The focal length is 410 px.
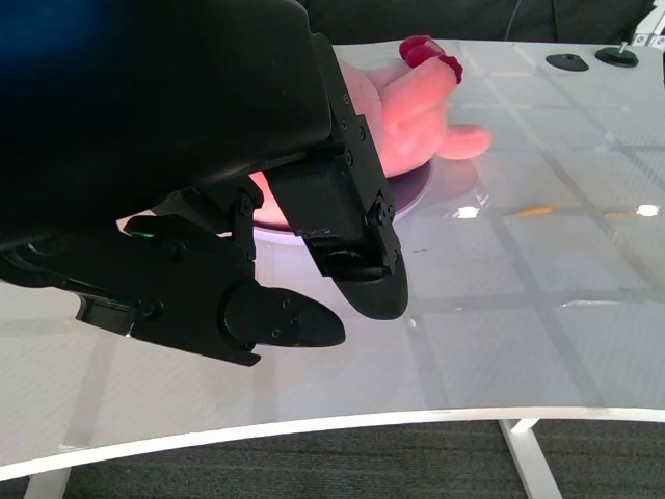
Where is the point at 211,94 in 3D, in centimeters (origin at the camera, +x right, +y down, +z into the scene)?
(-2.0, -2.5, 6.6)

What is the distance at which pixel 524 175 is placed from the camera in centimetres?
36.7

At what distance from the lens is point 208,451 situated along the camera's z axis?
87.8cm

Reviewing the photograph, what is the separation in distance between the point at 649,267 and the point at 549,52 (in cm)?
44.1

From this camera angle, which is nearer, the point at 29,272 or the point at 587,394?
the point at 29,272

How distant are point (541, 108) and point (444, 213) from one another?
24.8 cm

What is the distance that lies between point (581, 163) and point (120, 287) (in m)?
0.422

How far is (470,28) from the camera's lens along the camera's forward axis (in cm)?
89.1

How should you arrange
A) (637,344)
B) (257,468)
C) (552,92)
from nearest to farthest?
(637,344) < (552,92) < (257,468)

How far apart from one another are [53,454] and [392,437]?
85.3 cm

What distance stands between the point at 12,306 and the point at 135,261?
210 millimetres

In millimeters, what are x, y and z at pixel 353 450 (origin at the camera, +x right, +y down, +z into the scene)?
(34, 442, 901)

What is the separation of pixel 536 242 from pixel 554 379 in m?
0.114

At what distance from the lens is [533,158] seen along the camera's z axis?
0.389 metres

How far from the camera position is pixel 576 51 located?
61.4 centimetres

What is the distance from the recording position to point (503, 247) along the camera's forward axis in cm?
29.7

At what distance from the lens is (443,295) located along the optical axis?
26.2 centimetres

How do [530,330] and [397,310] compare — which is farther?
[530,330]

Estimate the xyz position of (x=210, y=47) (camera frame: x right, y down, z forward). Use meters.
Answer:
(-0.021, -0.033, 0.066)

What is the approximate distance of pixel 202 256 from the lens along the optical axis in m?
0.098

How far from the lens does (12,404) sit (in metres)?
0.195

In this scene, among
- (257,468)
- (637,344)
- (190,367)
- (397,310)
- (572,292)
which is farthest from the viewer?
(257,468)

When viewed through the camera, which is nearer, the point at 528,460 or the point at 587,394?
the point at 587,394
